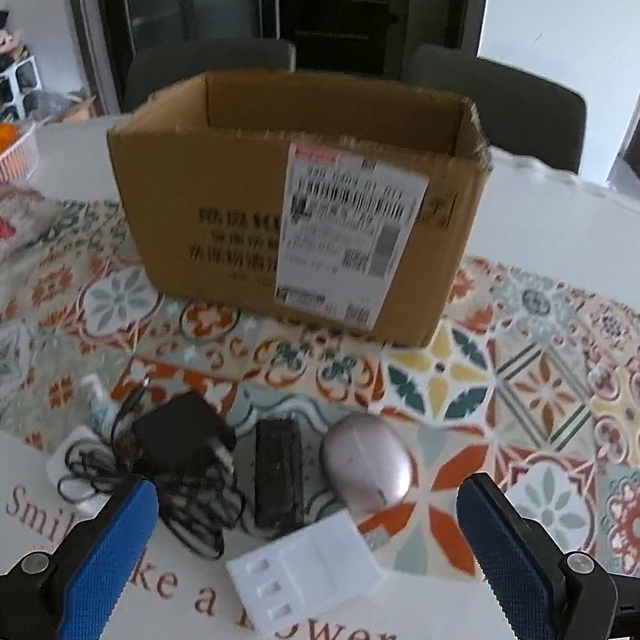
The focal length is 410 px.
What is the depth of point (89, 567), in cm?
7.0
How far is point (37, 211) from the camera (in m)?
0.375
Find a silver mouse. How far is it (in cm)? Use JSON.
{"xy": [367, 463], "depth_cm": 22.2}
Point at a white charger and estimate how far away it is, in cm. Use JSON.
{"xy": [77, 450], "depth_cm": 22.2}
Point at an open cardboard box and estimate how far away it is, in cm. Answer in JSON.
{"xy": [295, 202], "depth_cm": 21.9}
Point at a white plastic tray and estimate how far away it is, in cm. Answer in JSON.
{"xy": [308, 572], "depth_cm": 20.0}
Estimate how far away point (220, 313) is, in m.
0.321
